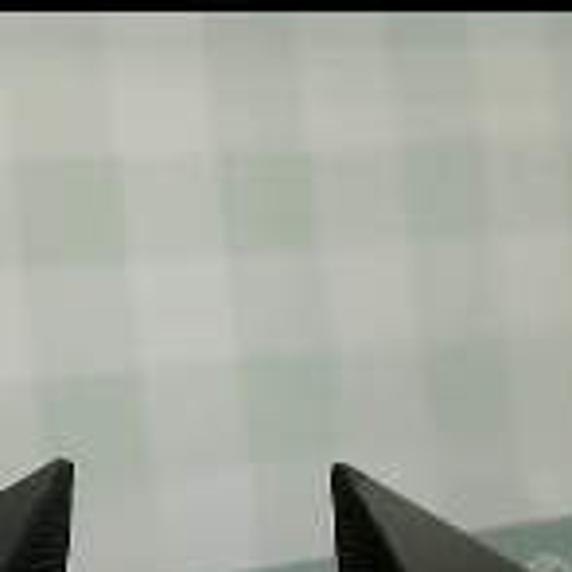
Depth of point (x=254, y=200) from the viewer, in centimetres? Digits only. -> 36.9
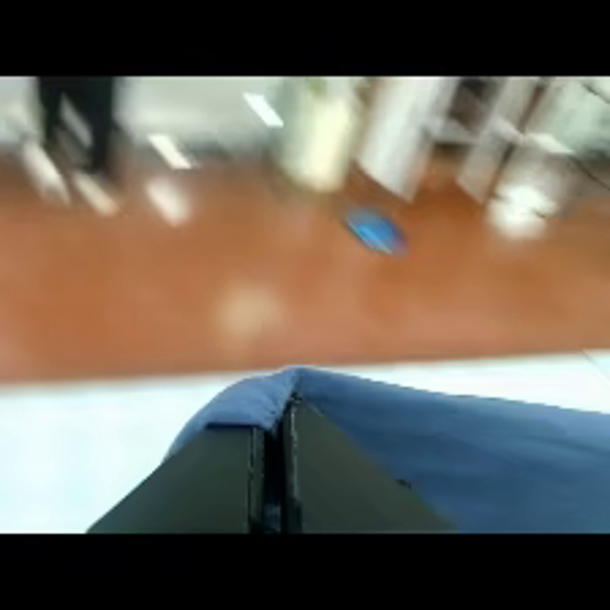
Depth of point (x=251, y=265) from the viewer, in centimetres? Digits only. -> 114.9
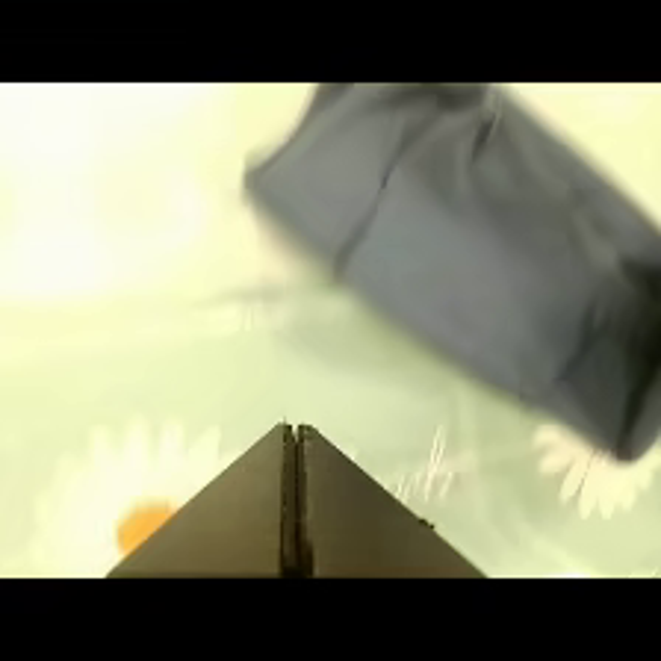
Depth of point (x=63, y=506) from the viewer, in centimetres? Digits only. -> 35.2
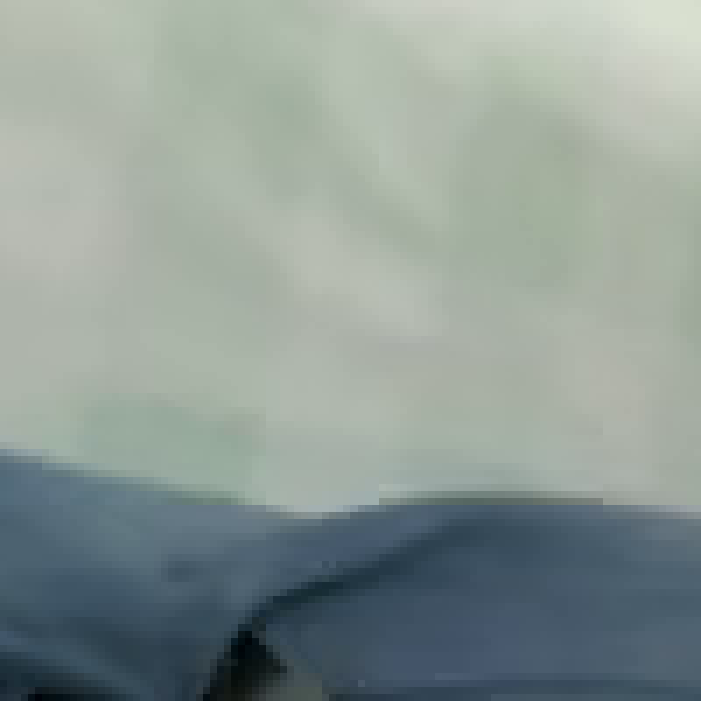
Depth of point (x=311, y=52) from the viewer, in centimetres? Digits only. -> 31.9
